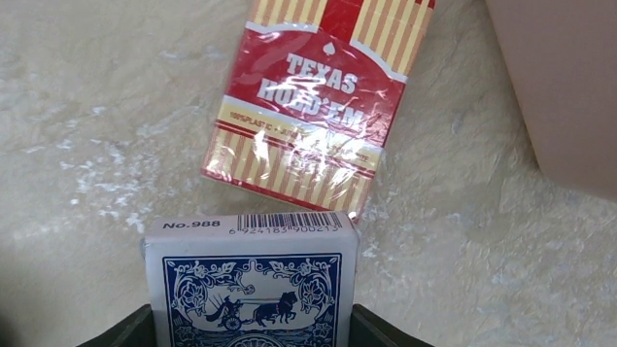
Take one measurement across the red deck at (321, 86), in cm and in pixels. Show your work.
Real size: about 6.5 cm
Edges: (234, 58), (397, 110)
Apparent size = sqrt((397 - 234)^2 + (110 - 58)^2) = 171 px
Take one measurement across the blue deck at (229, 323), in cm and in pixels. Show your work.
Real size: about 5.8 cm
Edges: (155, 323), (349, 323)
Apparent size = 349 - 155 = 194 px
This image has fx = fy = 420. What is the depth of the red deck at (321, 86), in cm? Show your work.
Depth = focal length * real size / apparent size = 420 * 6.5 / 171 = 16.0 cm
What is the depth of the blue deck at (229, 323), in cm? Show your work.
Depth = focal length * real size / apparent size = 420 * 5.8 / 194 = 12.6 cm
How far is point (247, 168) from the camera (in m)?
0.162
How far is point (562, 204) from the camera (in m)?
0.189
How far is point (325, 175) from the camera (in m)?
0.164
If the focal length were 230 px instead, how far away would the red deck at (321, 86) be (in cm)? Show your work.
Depth = focal length * real size / apparent size = 230 * 6.5 / 171 = 8.7 cm
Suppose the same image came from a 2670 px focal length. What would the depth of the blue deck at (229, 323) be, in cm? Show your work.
Depth = focal length * real size / apparent size = 2670 * 5.8 / 194 = 79.8 cm
